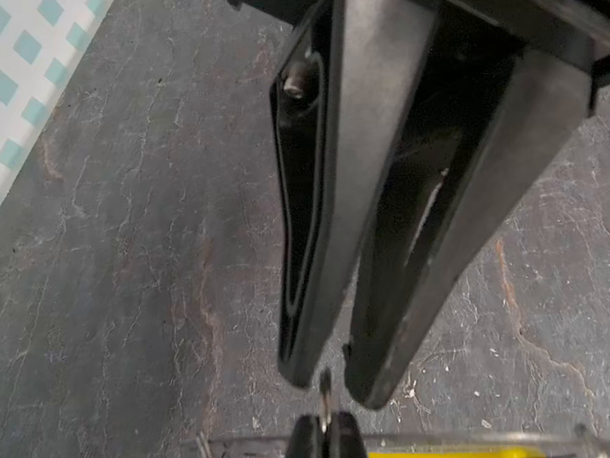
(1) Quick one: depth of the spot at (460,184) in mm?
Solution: 100
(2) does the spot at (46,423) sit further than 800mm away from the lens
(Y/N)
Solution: N
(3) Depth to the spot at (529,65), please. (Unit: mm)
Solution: 96
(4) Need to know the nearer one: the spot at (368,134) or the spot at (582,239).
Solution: spot at (368,134)
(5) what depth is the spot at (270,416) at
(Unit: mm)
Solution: 394
